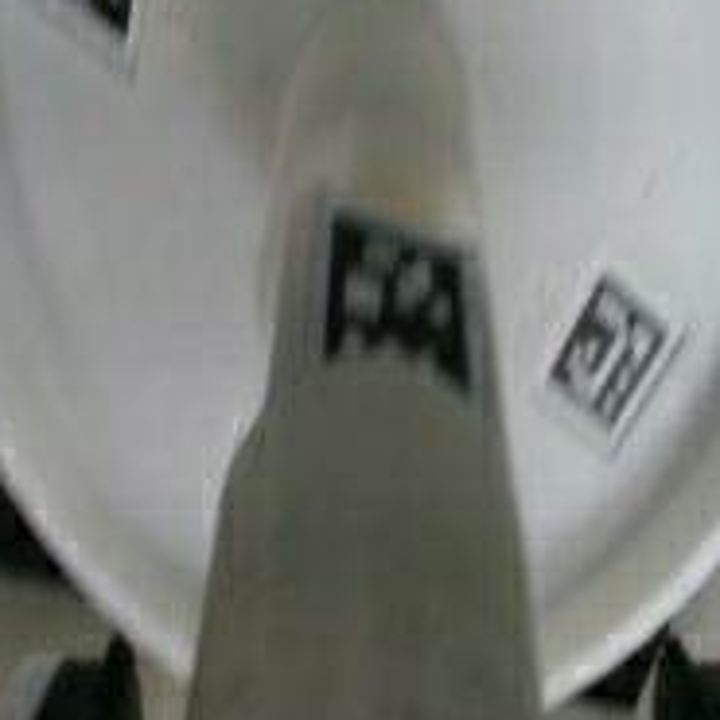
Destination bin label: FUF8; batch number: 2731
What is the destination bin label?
The destination bin label is FUF8.
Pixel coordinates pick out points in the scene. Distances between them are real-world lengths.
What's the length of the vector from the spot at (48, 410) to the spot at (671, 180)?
approximately 6.1in
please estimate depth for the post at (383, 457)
approximately 2.7in
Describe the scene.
A blurry close-up shows a large round white surface with a raised rim, and a greyish post stands out in front of it. Square black and white markers are fixed to both the post and the white surface. Dark shapes show at the bottom corners.
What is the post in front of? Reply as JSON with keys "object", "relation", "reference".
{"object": "post", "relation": "in front of", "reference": "round white dish-like surface"}
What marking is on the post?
The post has a black and white square marker with a blocky, pixel-like pattern.
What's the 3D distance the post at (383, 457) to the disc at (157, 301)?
approximately 3.9in
